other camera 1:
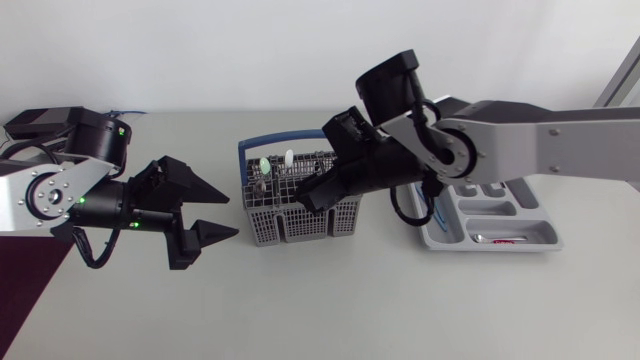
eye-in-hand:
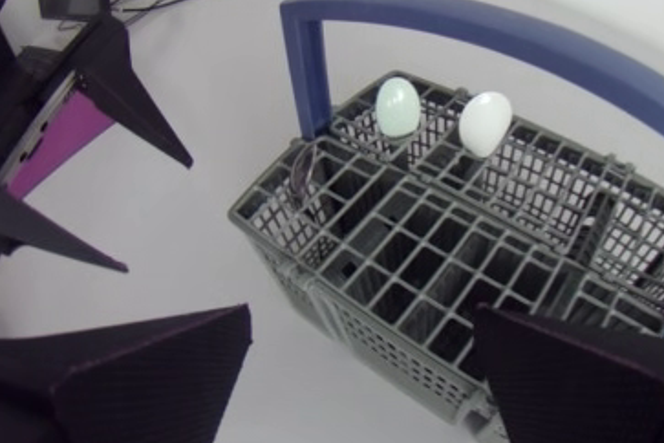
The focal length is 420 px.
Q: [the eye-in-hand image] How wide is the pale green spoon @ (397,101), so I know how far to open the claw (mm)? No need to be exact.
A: Just about 26 millimetres.
